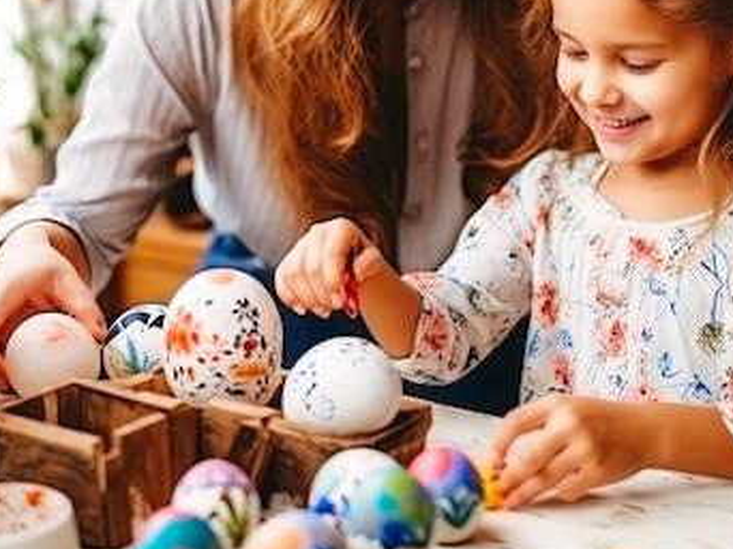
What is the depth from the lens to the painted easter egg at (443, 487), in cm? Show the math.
Opposite edges: (431, 444), (466, 540)
True size across the line of sight ≈ 6.7 cm
Size in the image = √((466 − 431)² + (540 − 444)²) = 102 px
Focal length ≈ 1430 px
Distance = focal length × true size ÷ size in the image = 1430 × 6.7 ÷ 102 = 93.9 cm
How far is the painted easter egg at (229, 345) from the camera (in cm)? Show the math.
Opposite edges: (223, 268), (223, 398)
True size across the line of sight ≈ 9.6 cm
Size in the image = 398 − 268 = 130 px
Distance = focal length × true size ÷ size in the image = 1430 × 9.6 ÷ 130 = 105.6 cm
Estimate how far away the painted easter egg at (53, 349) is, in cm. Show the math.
Opposite edges: (4, 354), (100, 354)
True size across the line of sight ≈ 7.6 cm
Size in the image = 100 − 4 = 96 px
Distance = focal length × true size ÷ size in the image = 1430 × 7.6 ÷ 96 = 113.2 cm
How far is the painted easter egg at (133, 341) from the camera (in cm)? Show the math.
Opposite edges: (135, 306), (134, 376)
True size across the line of sight ≈ 5.7 cm
Size in the image = √((135 − 134)² + (376 − 306)²) = 70 px
Distance = focal length × true size ÷ size in the image = 1430 × 5.7 ÷ 70 = 116.4 cm
